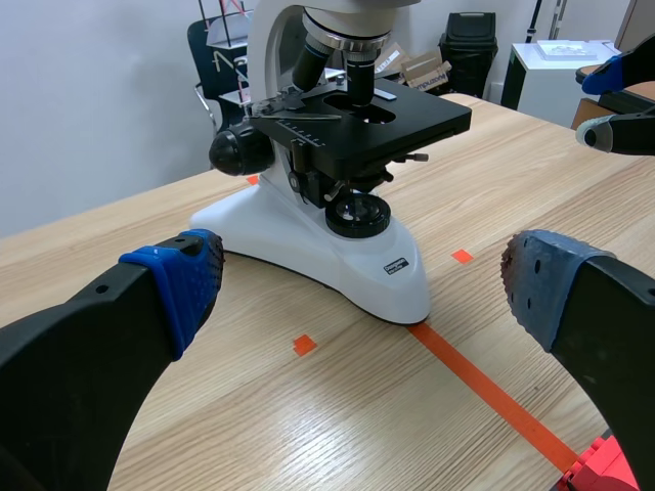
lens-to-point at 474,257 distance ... 46 centimetres
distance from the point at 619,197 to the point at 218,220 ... 53 centimetres
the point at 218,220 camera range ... 46 centimetres
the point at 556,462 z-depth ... 29 centimetres
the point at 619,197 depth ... 54 centimetres
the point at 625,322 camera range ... 8 centimetres
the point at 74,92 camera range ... 134 centimetres
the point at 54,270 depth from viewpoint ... 48 centimetres
